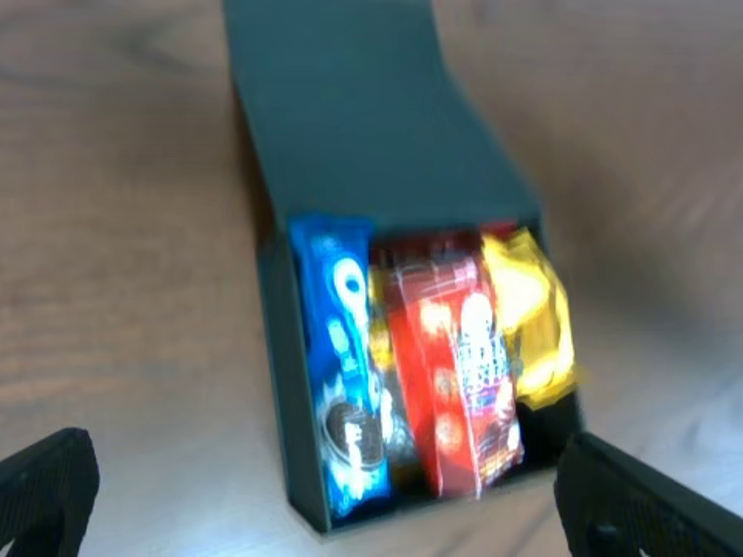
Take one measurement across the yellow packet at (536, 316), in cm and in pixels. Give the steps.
True span ≈ 4.5 cm
Endpoints: (497, 324), (567, 310)
Span in pixels = √((567 − 497)² + (324 − 310)²) = 71 px
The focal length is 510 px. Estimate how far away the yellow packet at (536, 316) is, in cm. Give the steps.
Depth = focal length × true span ÷ span in pixels = 510 × 4.5 ÷ 71 = 32.3 cm
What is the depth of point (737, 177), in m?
0.572
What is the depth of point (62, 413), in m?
0.320
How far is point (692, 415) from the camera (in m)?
0.483
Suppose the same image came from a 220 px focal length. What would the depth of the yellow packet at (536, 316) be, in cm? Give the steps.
Depth = focal length × true span ÷ span in pixels = 220 × 4.5 ÷ 71 = 13.9 cm
